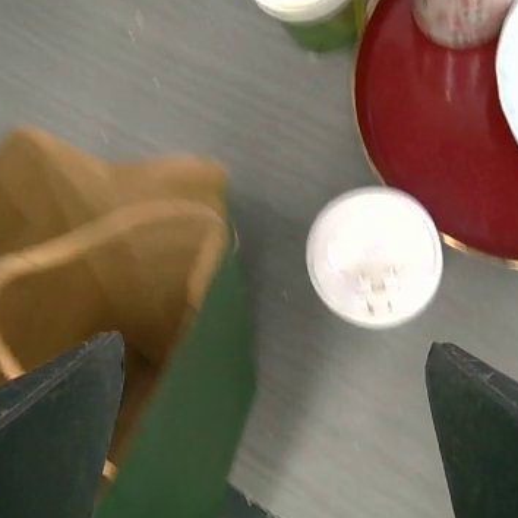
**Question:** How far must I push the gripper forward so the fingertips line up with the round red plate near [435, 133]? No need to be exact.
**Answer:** About 32 cm

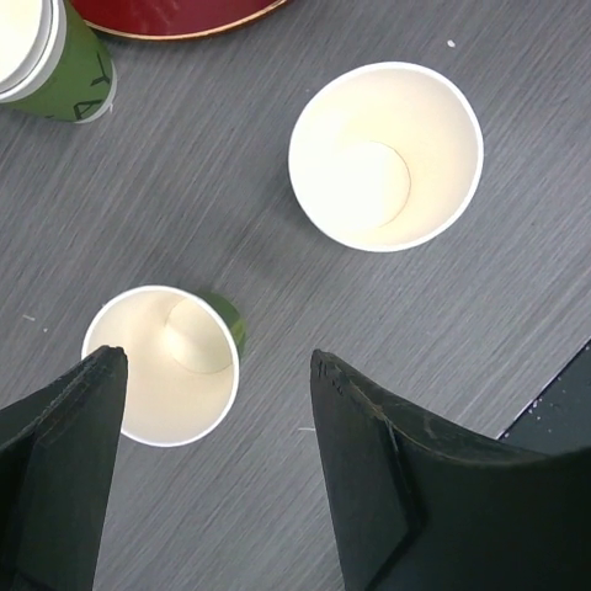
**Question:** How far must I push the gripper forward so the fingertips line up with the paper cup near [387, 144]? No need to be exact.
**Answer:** About 20 cm

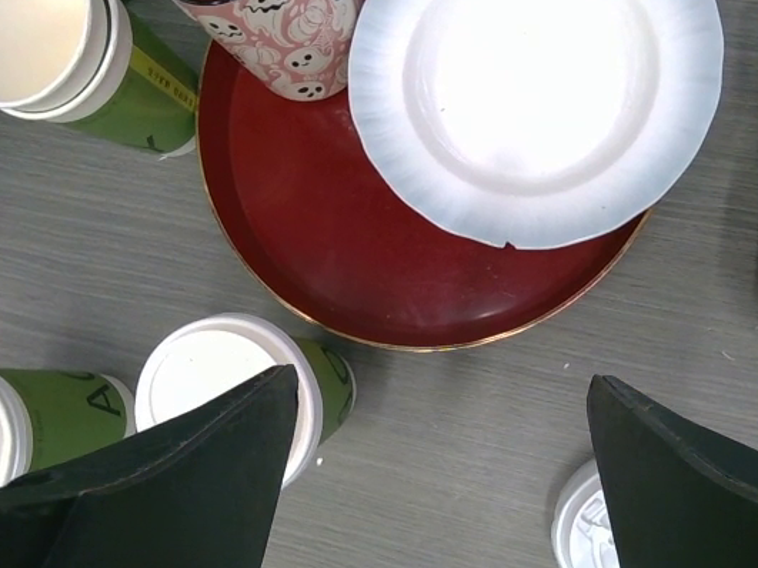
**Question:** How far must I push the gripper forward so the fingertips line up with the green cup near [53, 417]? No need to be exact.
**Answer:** About 8 cm

